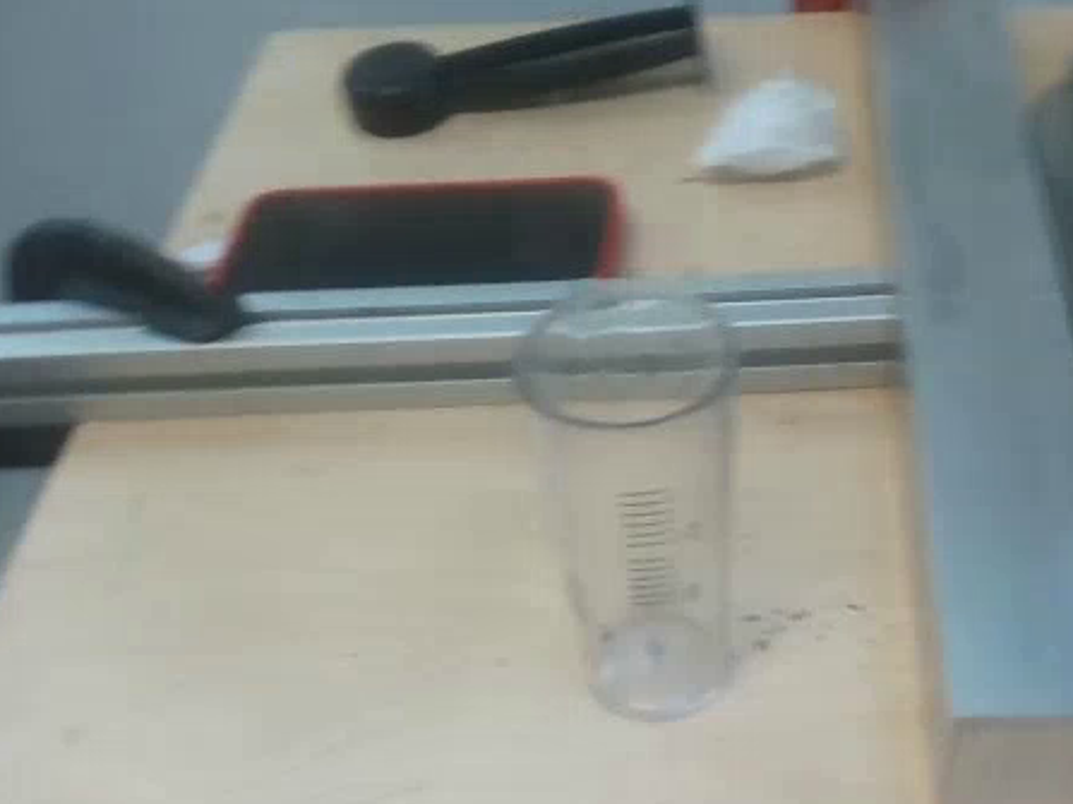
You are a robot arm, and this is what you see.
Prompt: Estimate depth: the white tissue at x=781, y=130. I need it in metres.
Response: 0.591 m

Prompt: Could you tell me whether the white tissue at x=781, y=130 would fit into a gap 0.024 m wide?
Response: no

